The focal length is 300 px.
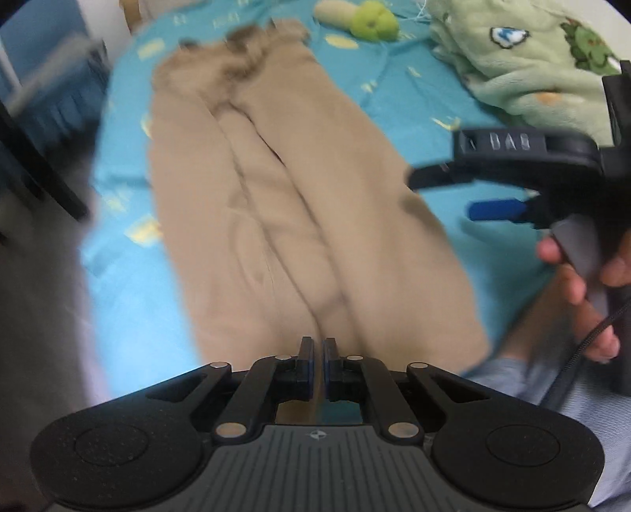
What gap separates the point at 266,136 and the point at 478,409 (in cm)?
31.3

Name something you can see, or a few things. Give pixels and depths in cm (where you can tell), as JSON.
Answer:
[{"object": "pale green blanket", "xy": [544, 54]}, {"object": "green plush toy", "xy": [370, 19]}, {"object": "turquoise bed sheet", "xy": [130, 315], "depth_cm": 24.9}]

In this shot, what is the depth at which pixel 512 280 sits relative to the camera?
0.882 ft

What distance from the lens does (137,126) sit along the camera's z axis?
359 mm

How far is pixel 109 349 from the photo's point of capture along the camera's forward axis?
0.781ft

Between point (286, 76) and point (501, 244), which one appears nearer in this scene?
point (501, 244)

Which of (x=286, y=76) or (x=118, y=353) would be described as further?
(x=286, y=76)

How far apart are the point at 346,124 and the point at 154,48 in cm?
61.0

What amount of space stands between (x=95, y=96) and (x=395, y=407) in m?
1.171

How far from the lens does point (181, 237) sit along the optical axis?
0.842 ft

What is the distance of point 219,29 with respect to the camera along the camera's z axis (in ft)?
1.636

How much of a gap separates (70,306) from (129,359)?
0.729 metres

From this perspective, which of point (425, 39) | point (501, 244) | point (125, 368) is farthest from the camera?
point (425, 39)

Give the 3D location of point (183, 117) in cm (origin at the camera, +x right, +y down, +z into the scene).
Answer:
(-16.5, -19.2, 30.0)

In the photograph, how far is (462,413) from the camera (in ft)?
0.204

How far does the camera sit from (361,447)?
54 mm

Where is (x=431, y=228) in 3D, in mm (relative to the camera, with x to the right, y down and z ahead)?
(101, -39, 244)

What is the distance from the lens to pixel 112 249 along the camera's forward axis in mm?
277
